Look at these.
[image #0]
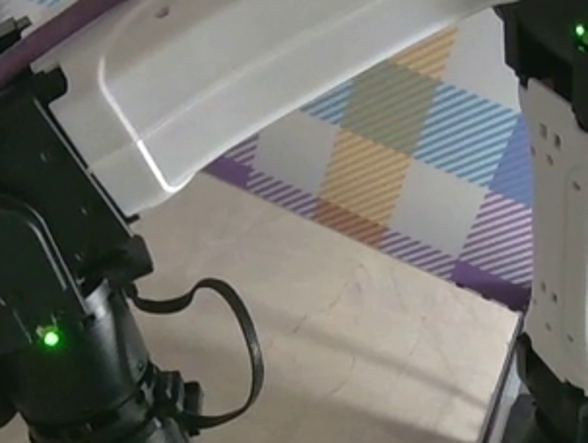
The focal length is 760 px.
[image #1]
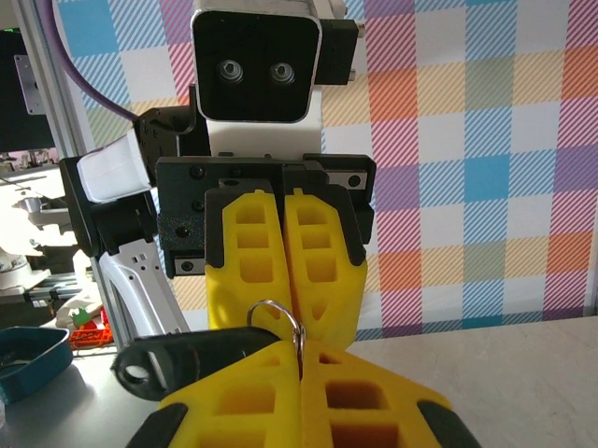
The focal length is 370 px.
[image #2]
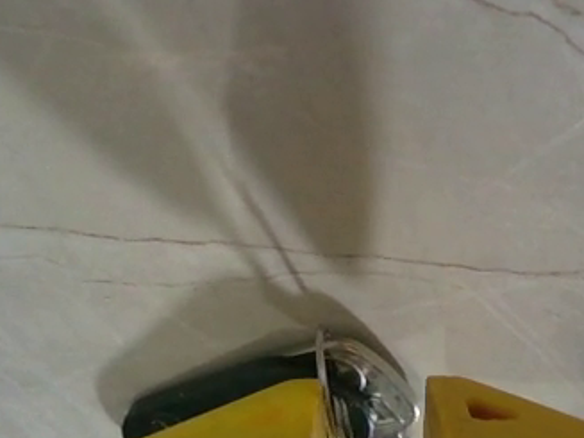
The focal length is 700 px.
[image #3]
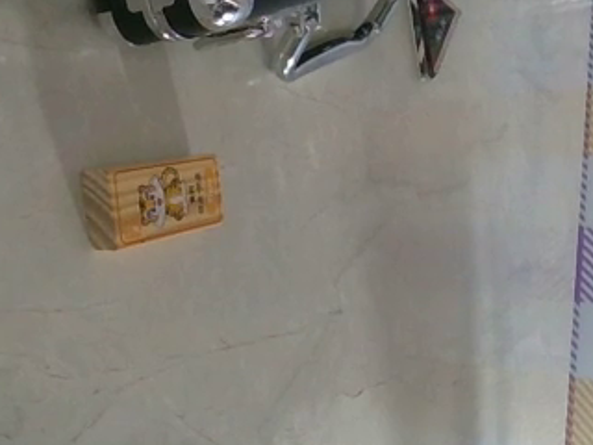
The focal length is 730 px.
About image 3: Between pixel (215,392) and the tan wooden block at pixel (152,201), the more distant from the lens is pixel (215,392).
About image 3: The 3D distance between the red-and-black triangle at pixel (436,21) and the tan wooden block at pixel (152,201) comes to 29 cm.
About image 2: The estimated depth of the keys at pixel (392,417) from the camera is 11 cm.
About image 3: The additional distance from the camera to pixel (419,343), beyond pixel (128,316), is 21 cm.
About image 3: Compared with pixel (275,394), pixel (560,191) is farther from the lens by 40 cm.
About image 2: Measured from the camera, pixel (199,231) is 10 cm away.
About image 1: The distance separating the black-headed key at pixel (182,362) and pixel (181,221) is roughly 8 cm.
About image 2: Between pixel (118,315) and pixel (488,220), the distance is 6 cm.
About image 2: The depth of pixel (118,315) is 11 cm.
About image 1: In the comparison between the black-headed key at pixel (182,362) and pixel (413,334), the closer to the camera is the black-headed key at pixel (182,362).
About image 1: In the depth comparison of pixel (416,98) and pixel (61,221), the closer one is pixel (416,98).
